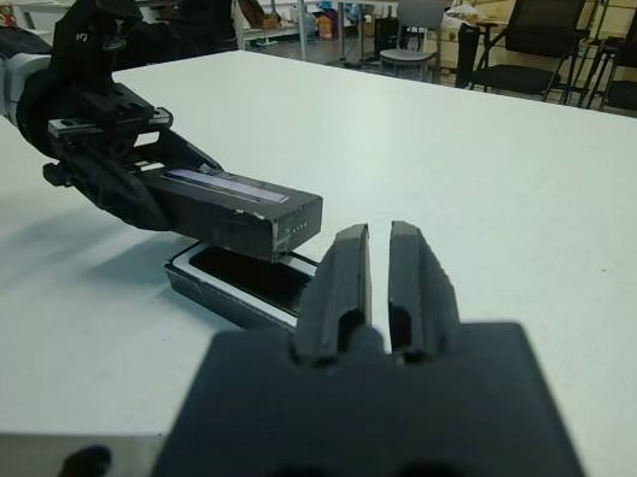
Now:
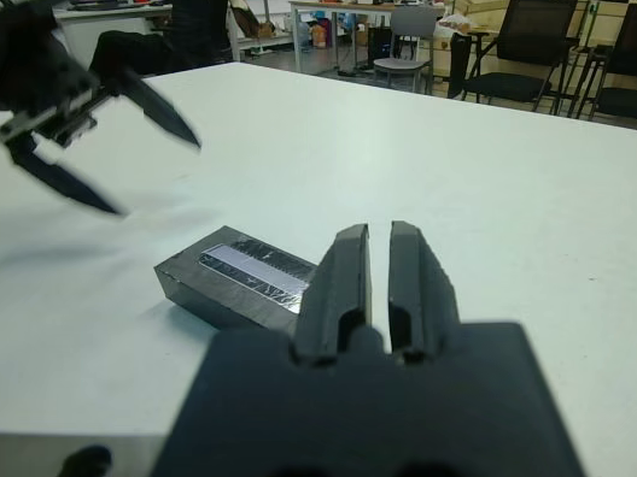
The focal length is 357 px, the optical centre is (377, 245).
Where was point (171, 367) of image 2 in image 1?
[172, 354]
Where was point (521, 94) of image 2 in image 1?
[530, 87]
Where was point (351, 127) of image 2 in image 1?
[356, 116]
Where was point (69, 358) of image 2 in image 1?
[69, 343]
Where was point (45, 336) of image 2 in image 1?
[46, 321]
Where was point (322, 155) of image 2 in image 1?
[327, 145]
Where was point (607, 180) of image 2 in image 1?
[617, 171]
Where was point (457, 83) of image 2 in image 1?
[465, 75]
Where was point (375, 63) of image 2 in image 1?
[382, 54]
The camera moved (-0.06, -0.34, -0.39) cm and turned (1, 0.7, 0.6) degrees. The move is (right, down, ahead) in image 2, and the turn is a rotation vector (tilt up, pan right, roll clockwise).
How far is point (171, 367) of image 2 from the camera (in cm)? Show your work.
Match in image 1: (172, 354)
Lens distortion: small
Without the rotation = (172, 354) rotated by (-1, -0.7, -0.6) degrees = (166, 364)
Shift in x = 166 - 171 = -5 px, too small to triangulate
Estimated depth ~ 19.2 cm
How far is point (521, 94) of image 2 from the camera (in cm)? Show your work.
Match in image 1: (530, 87)
Lens distortion: small
Without the rotation = (530, 87) rotated by (-1, -0.7, -0.6) degrees = (522, 94)
Shift in x = 522 - 521 = 1 px, too small to triangulate
Estimated depth ~ 214.9 cm
